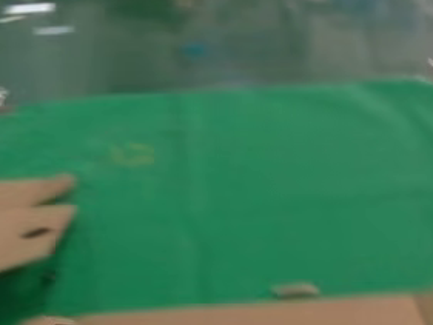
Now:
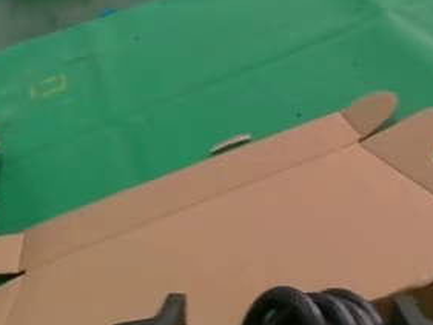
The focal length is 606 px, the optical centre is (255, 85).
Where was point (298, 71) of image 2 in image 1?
[378, 227]
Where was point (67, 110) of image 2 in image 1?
[145, 188]
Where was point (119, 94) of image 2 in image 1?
[198, 189]
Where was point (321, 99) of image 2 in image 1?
[396, 270]
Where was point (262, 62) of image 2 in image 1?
[345, 202]
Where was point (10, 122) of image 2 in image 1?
[89, 182]
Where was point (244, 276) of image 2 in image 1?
out of view
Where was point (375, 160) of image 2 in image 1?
out of view
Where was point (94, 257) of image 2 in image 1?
out of view
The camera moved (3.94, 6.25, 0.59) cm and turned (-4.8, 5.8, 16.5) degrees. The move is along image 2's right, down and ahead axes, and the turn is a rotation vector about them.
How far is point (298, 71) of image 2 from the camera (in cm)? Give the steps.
In image 1: (378, 227)
Lens distortion: small
With the camera's turn undone = (378, 227) rotated by (4.8, -5.8, -16.5) degrees = (342, 142)
Parallax in y = 142 − 71 = 71 px
Pixels from centre = 142 − 85 = 57 px
Depth = (focal length × move down − pixels from centre × move ahead) / parallax = (606 × 6.25 − 57 × 0.59) / 71 = (3787.5 − 33.63) / 71 = 3753.87 / 71 = 52.9 cm
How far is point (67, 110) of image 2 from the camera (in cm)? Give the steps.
In image 1: (145, 188)
Lens distortion: small
With the camera's turn undone = (145, 188) rotated by (4.8, -5.8, -16.5) degrees = (110, 175)
Parallax in y = 175 − 110 = 65 px
Pixels from centre = 175 − 85 = 90 px
Depth = (focal length × move down − pixels from centre × move ahead) / parallax = (606 × 6.25 − 90 × 0.59) / 65 = (3787.5 − 53.1) / 65 = 3734.4 / 65 = 57.5 cm
